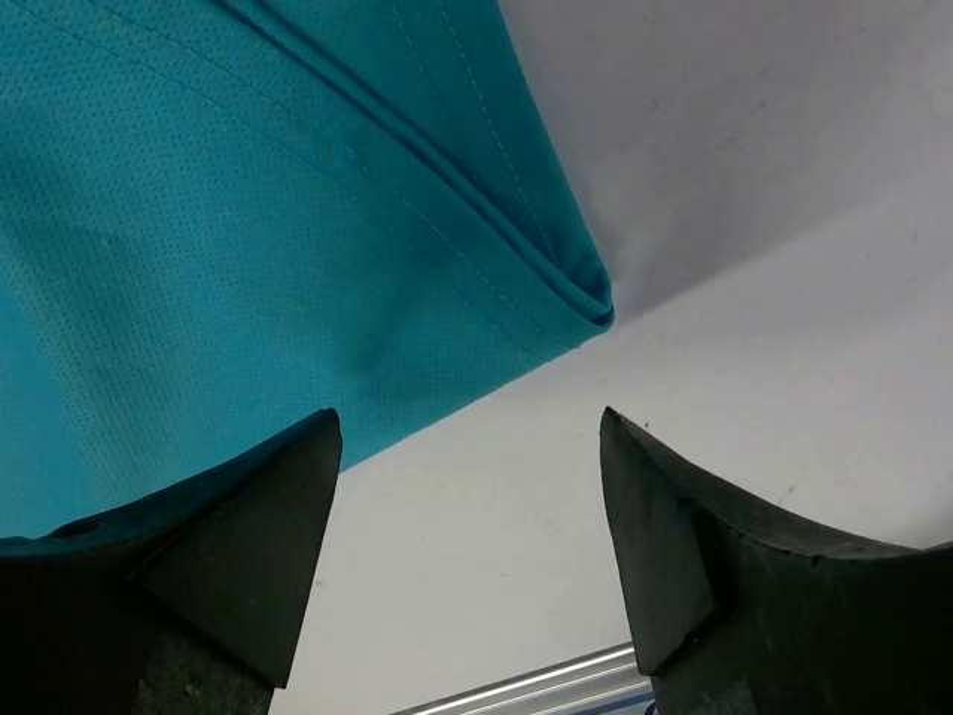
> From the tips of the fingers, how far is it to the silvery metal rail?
25 centimetres
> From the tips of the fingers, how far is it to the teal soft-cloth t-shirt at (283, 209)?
7 centimetres
